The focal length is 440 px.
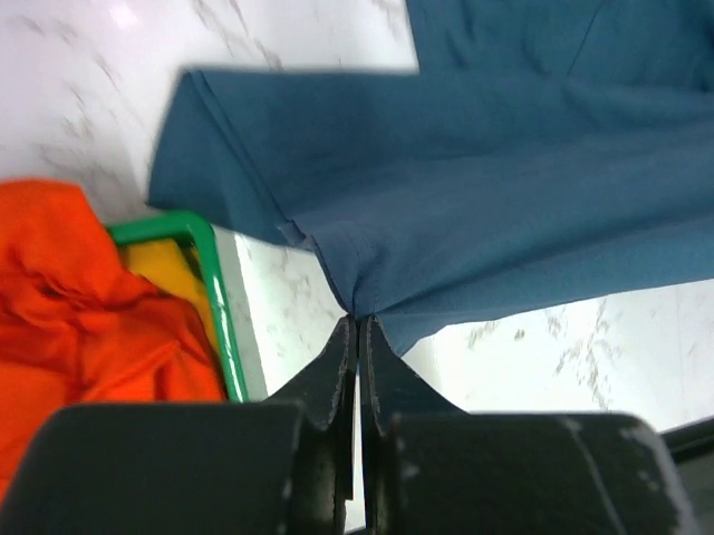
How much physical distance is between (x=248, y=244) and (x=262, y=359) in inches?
3.62

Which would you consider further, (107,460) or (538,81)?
(538,81)

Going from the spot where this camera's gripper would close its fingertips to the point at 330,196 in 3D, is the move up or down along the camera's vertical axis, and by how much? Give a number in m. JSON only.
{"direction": "up", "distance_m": 0.072}

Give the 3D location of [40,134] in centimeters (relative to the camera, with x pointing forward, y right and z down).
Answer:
(29.7, -22.2, -9.3)

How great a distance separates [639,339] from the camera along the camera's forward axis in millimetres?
415

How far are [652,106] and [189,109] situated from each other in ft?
1.172

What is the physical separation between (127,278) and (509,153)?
0.286 meters

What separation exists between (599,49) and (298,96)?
0.250 meters

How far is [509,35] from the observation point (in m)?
0.346

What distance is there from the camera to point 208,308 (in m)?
0.295

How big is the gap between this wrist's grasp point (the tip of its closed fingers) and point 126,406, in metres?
0.116

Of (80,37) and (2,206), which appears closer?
(2,206)

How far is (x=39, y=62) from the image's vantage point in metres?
0.292

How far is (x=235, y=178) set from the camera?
12.78 inches

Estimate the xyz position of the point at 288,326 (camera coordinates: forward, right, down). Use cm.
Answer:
(34.8, -6.0, 4.5)

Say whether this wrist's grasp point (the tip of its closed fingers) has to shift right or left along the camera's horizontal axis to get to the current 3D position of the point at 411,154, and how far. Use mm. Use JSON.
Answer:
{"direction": "right", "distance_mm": 39}

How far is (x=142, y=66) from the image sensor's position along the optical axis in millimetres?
304

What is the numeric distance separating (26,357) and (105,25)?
0.224 metres

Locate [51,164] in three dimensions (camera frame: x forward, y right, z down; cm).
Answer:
(30.1, -21.7, -7.3)

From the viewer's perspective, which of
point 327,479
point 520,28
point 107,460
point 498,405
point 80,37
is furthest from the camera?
point 498,405

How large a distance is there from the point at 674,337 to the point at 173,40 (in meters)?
0.507

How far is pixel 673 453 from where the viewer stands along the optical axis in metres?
0.441

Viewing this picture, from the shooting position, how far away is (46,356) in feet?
0.789

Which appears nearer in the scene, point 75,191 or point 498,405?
point 75,191

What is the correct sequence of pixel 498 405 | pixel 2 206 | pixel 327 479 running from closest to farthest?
pixel 327 479 → pixel 2 206 → pixel 498 405

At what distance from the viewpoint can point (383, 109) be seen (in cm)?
33.5

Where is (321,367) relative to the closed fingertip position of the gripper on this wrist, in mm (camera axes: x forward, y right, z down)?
(-51, -8, 4)
